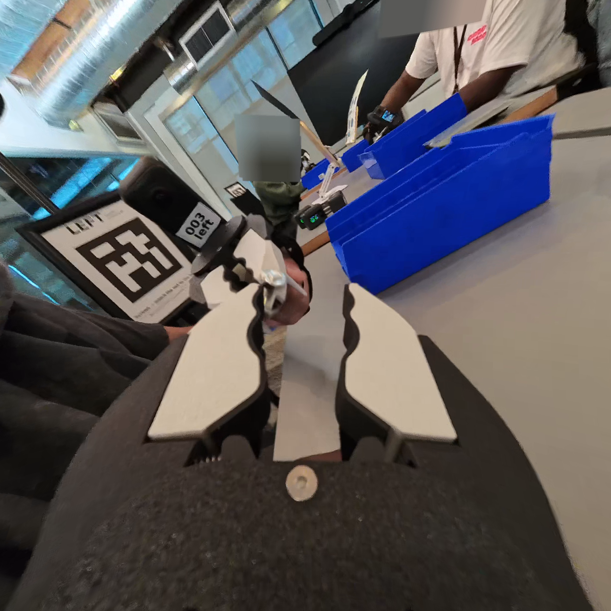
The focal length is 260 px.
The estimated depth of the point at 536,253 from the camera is 28.7 centimetres.
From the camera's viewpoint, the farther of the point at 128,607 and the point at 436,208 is the point at 436,208.
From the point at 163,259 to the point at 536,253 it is 70.8 centimetres.
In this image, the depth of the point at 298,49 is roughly 394.7 centimetres.
